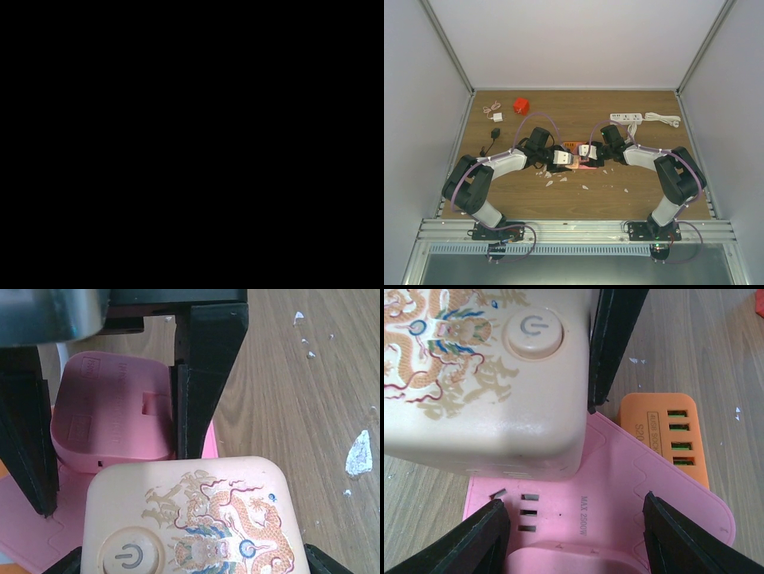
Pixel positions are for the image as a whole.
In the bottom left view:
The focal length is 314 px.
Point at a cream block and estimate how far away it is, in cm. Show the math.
Position in the image: (198, 555)
Edge pixels: (83, 548), (304, 548)
Apparent size = 304 - 83 = 221 px
True size ~ 5.5 cm
Depth = focal length * true size / apparent size = 314 * 5.5 / 221 = 7.8 cm
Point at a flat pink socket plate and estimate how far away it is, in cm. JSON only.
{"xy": [6, 522], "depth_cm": 13.5}
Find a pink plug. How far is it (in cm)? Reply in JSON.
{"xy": [114, 410], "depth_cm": 14.3}
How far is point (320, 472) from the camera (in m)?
0.175
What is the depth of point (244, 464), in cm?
9.0
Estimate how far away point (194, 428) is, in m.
0.119
